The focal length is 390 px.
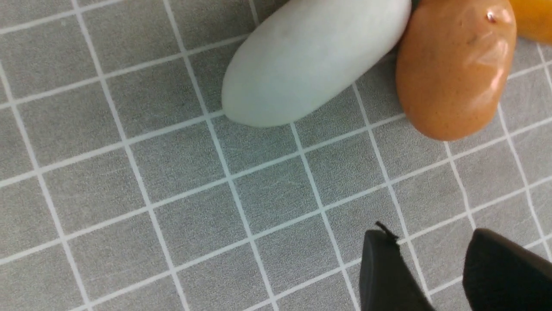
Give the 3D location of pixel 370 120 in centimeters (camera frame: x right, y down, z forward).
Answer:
(5.8, -2.6, 25.0)

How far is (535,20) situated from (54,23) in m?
0.281

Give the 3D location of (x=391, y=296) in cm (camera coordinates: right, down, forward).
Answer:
(2.3, 2.7, 7.9)

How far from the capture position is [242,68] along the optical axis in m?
0.204

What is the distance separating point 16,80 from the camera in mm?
210

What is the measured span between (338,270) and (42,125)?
18.7cm

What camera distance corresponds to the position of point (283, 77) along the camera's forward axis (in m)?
0.195

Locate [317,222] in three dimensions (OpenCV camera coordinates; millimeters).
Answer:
(23, 38, 238)

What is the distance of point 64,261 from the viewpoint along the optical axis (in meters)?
0.209

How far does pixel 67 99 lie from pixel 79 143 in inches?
0.98

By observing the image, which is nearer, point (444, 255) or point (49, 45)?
point (49, 45)

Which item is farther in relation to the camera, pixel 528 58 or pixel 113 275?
pixel 528 58

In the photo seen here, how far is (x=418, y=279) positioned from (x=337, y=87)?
13.5 centimetres

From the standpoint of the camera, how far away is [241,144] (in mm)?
232

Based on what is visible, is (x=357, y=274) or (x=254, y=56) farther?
(x=357, y=274)

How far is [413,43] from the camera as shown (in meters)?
0.218

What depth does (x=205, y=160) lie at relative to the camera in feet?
0.744

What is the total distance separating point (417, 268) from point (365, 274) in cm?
15.8

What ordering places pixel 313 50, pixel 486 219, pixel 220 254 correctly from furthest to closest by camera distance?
pixel 486 219
pixel 220 254
pixel 313 50

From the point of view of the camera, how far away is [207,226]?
0.738 ft

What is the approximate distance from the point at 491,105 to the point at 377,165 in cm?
7.4

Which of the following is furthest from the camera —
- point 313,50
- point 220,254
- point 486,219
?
point 486,219

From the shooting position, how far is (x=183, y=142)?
225 mm
